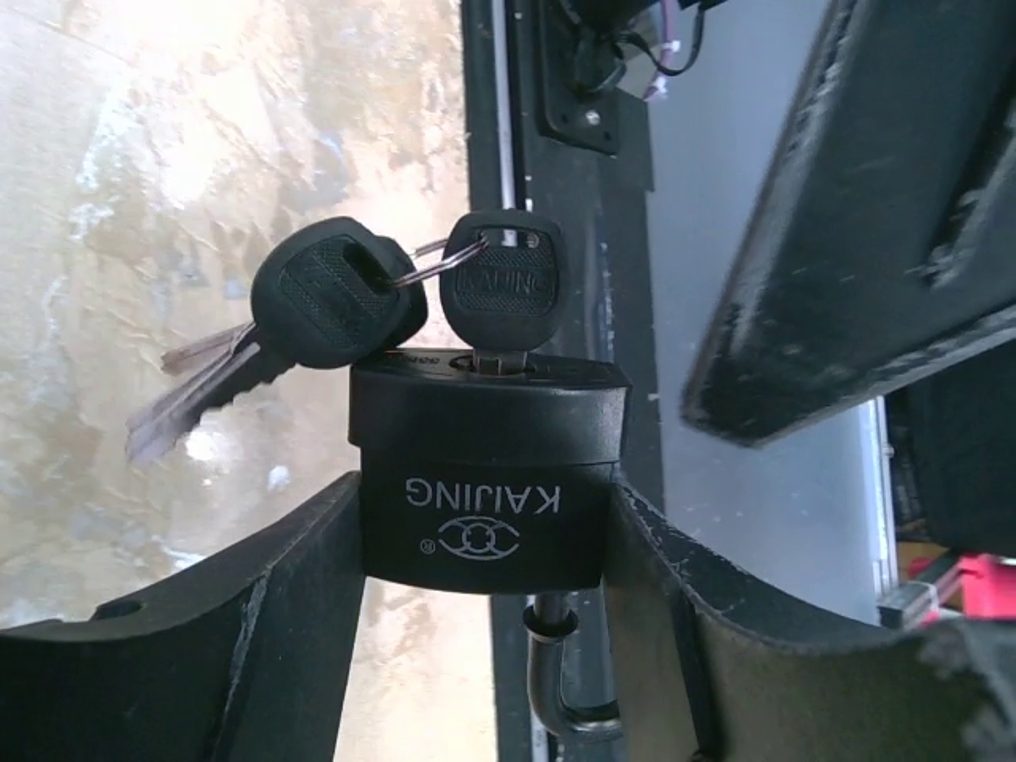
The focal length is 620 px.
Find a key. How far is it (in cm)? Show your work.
Position in the image: (502, 300)
Opposite edges: (440, 292), (567, 292)
Size in pixels = 567 − 440 = 127 px
Physical size ≈ 2.5 cm
Distance = focal length × physical size ÷ size in pixels = 620 × 2.5 ÷ 127 = 12.2 cm
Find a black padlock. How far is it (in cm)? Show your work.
Position in the image: (488, 469)
Opposite edges: (362, 463), (610, 482)
Size in pixels = √((610 − 362)² + (482 − 463)²) = 249 px
Physical size ≈ 5.1 cm
Distance = focal length × physical size ÷ size in pixels = 620 × 5.1 ÷ 249 = 12.7 cm
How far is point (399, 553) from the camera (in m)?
0.127
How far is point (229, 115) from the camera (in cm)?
24.6
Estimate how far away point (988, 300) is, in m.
0.078
